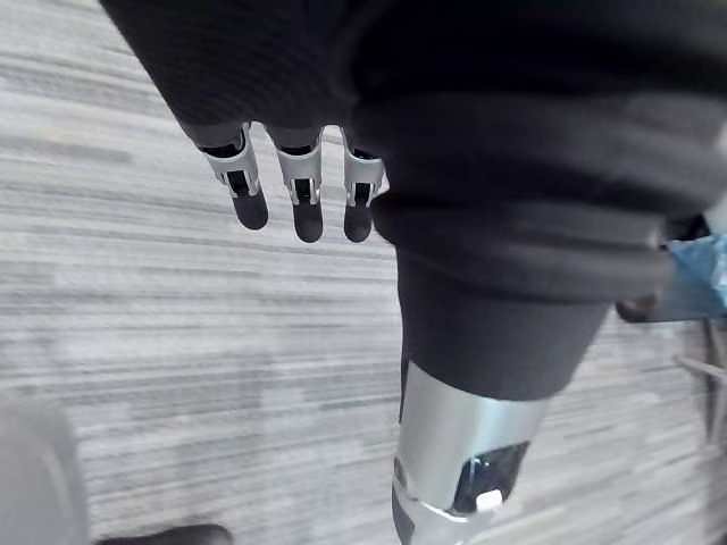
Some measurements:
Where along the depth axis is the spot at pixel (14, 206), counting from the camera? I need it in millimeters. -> 448
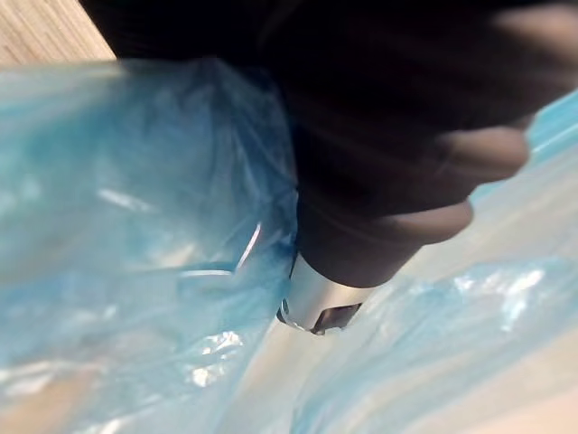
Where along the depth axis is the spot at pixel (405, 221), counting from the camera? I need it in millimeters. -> 78
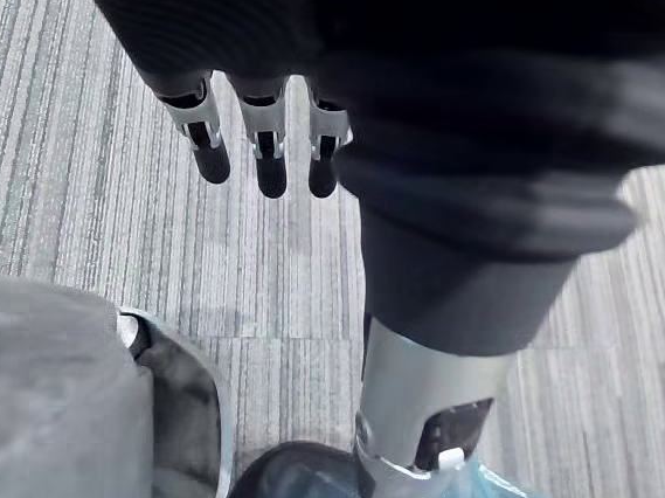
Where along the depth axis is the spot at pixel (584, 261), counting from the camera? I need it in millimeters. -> 646
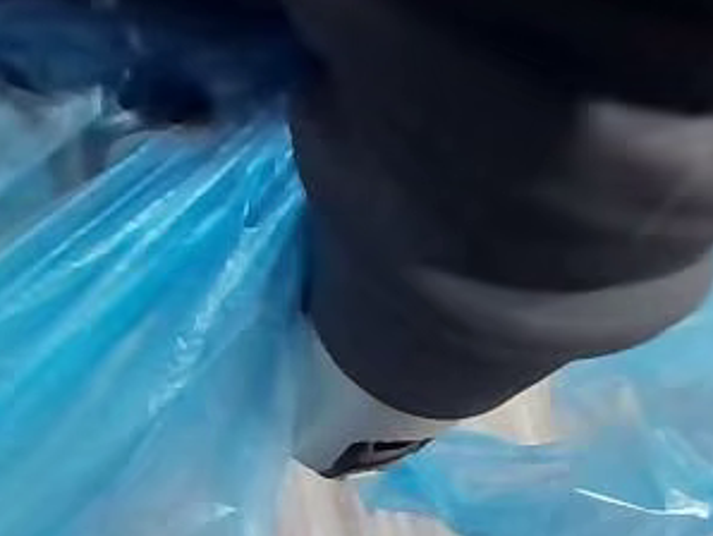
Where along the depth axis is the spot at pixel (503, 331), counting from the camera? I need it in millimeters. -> 67
